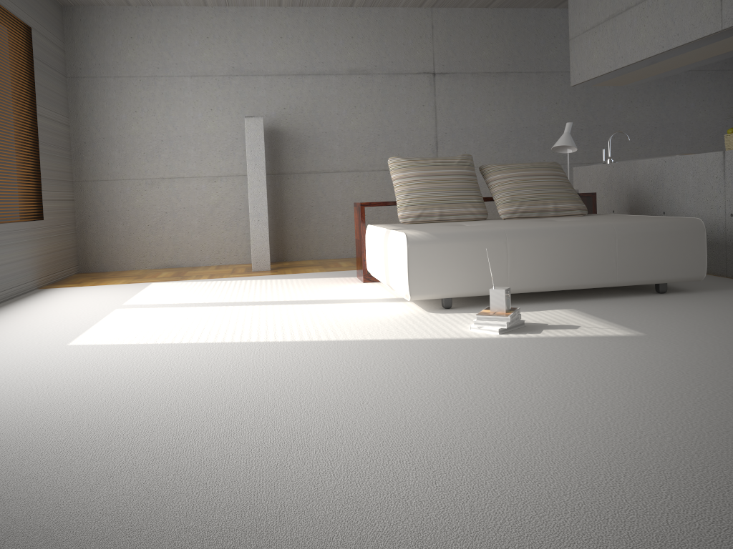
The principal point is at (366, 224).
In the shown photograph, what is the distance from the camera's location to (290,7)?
779cm

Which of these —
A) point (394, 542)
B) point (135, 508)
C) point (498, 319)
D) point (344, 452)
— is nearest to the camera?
point (394, 542)

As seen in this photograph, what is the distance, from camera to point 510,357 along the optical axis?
9.57ft

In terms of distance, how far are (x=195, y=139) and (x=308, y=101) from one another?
1.45m

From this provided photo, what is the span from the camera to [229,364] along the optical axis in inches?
117

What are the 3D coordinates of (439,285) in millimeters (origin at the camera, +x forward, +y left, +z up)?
(4082, -473, -398)

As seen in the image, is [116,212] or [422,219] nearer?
[422,219]

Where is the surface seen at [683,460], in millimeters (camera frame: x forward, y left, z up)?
(1754, -878, -655)

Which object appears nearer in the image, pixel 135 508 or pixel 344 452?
pixel 135 508

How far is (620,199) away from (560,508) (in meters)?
5.54

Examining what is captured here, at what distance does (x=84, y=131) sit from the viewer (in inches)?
294

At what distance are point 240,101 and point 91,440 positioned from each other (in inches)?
240

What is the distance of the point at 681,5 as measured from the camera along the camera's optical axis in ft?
17.9

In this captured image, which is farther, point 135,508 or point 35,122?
point 35,122

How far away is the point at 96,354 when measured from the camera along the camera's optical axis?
3318 mm

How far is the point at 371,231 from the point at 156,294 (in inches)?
76.4

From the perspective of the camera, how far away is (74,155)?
24.5 ft

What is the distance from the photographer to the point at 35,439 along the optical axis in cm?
212

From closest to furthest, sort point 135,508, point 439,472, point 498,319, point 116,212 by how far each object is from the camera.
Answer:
point 135,508 → point 439,472 → point 498,319 → point 116,212

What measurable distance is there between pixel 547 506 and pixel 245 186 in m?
6.65

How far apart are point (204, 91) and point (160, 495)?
6.59 metres

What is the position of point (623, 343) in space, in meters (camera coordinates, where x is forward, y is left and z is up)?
(3.08, -1.25, -0.58)

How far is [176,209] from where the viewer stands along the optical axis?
7668 millimetres
